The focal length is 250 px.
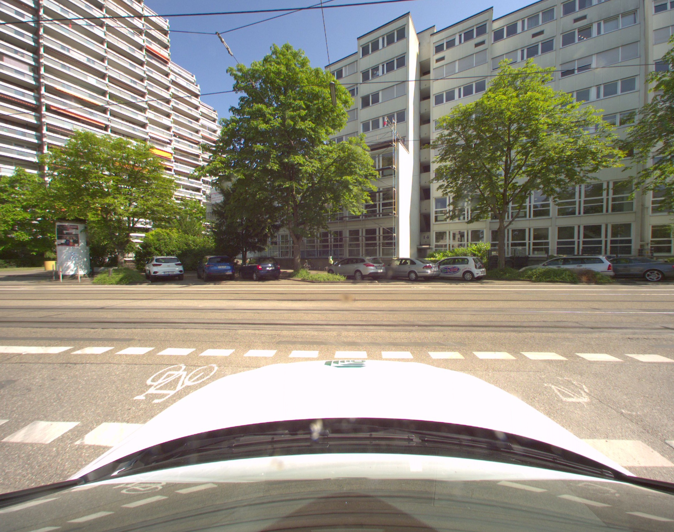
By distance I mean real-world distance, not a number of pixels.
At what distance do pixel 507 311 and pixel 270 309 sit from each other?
6.34 metres

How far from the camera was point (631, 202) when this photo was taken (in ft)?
71.1

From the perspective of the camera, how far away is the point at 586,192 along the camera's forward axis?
26.3 m

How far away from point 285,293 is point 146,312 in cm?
465

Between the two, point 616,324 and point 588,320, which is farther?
point 588,320

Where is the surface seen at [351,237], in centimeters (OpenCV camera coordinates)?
(95, -263, 2462)

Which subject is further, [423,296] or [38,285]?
[38,285]

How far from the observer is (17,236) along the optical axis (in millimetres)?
28920

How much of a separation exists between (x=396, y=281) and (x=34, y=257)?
48085 millimetres

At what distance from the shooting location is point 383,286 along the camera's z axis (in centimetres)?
1273

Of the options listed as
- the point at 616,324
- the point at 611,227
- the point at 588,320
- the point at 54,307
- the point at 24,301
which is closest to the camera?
the point at 616,324

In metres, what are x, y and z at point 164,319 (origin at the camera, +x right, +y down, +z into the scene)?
(-4.27, 1.30, 6.07)

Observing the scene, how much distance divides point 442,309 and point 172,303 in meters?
8.35

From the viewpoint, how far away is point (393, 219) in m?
23.3

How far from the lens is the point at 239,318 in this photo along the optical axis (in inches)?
238

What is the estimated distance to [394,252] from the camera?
23.5m

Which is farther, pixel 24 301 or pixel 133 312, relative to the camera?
pixel 24 301

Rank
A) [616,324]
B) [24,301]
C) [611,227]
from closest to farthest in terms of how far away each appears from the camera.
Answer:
[616,324], [24,301], [611,227]

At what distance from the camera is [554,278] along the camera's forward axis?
13.7 m

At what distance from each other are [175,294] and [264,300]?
4522mm

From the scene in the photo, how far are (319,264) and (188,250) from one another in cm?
1189

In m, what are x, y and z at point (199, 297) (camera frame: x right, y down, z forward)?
(-5.30, 1.21, 9.38)

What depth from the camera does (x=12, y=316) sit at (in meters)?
6.51
